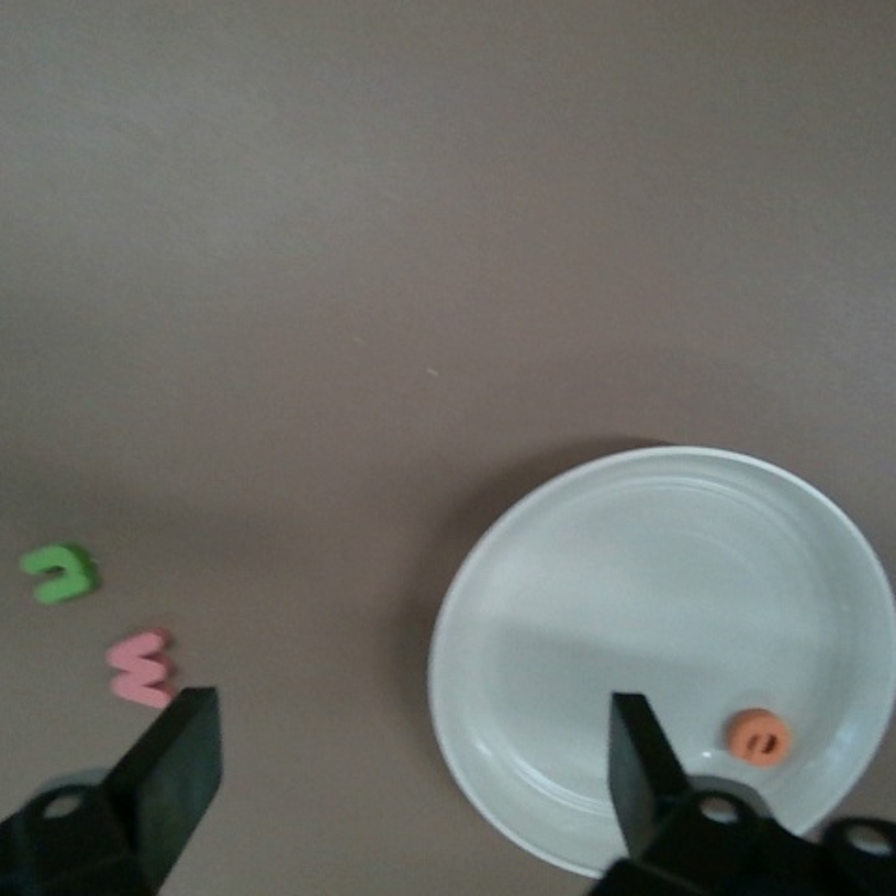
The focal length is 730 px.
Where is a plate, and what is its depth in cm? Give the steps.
Position in the image: (689, 577)
Edge pixels: (430, 700), (893, 605)
Span in the image = √((893 − 430)² + (700 − 605)²) = 473 px
Actual span ≈ 19.7 cm
Distance = focal length × actual span ÷ span in the image = 730 × 19.7 ÷ 473 = 30.4 cm
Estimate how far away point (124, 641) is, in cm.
32.1
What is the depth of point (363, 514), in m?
0.315
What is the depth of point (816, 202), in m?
0.295
